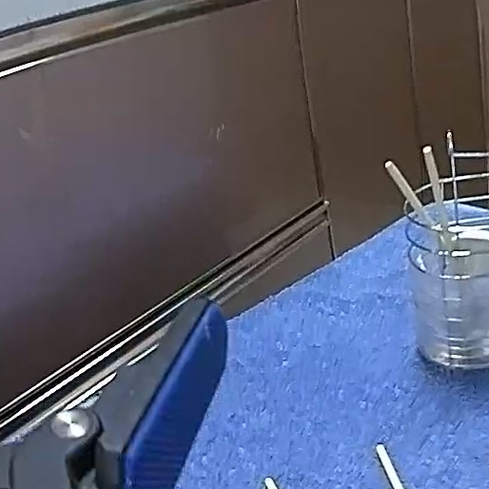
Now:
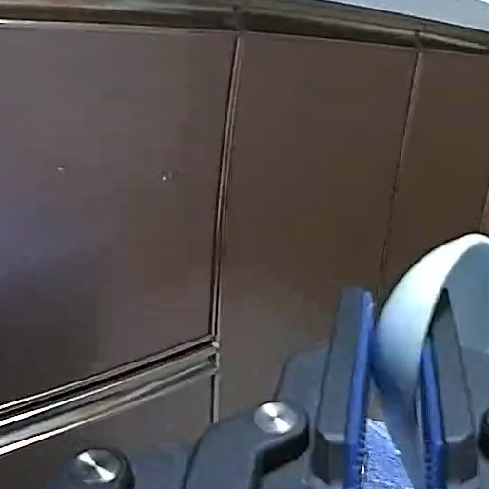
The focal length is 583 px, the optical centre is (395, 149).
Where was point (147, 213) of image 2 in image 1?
[270, 121]
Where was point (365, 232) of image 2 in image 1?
[401, 110]
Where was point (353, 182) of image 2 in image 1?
[384, 75]
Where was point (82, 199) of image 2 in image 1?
[233, 120]
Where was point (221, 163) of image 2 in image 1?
[303, 79]
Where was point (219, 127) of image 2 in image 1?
[297, 57]
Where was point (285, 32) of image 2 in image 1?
out of view
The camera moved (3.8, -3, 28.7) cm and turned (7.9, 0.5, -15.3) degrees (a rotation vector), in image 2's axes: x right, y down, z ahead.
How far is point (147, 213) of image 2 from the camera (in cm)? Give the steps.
Same point in image 1: (270, 121)
Lens distortion: too large to triangulate
Depth by eye ≈ 44.5 cm
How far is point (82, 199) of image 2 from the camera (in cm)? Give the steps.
Same point in image 1: (233, 120)
Lens distortion: too large to triangulate
Depth by eye ≈ 38.9 cm
